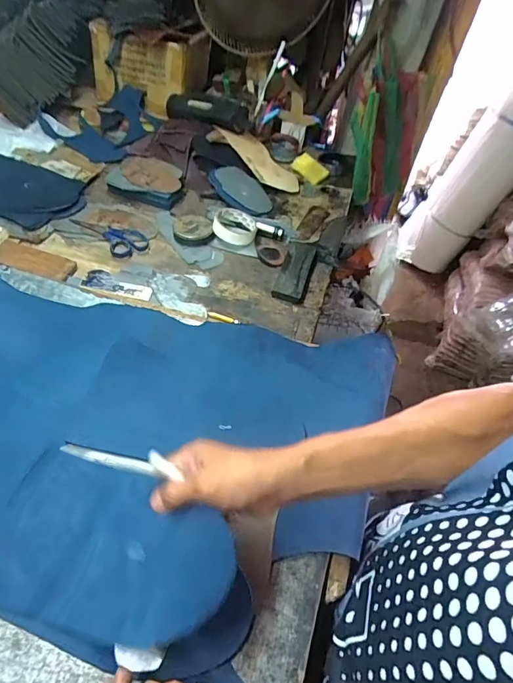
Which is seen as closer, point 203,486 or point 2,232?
point 203,486

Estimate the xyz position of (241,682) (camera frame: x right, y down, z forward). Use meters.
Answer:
(-0.013, 0.307, 0.390)

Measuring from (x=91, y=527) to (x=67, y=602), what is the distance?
6.5 centimetres

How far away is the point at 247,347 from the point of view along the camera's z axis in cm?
61.1

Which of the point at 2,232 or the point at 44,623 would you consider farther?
the point at 2,232

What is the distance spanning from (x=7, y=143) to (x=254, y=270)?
0.711 metres

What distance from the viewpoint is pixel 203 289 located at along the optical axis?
0.752 metres

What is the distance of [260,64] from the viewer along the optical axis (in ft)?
3.856

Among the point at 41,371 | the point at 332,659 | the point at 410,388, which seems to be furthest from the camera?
the point at 410,388

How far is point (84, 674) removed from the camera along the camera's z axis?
0.388 metres

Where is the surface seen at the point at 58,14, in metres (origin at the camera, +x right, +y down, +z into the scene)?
(-0.459, -0.759, 1.001)

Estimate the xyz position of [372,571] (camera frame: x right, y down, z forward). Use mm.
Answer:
(98, 194, 364)

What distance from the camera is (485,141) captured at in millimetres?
1779

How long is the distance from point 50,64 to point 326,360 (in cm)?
97.9

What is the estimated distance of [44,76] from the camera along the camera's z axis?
1.018 meters

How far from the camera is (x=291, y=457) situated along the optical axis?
15.23 inches

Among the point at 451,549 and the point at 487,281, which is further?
the point at 487,281

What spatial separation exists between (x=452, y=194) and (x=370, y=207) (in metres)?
1.047

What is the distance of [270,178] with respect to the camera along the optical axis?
3.273ft

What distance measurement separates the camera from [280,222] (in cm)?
93.2

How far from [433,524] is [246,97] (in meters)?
1.140

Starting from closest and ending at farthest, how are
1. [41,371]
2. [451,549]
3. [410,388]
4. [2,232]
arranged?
[451,549] < [41,371] < [2,232] < [410,388]

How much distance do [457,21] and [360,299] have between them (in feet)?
2.219
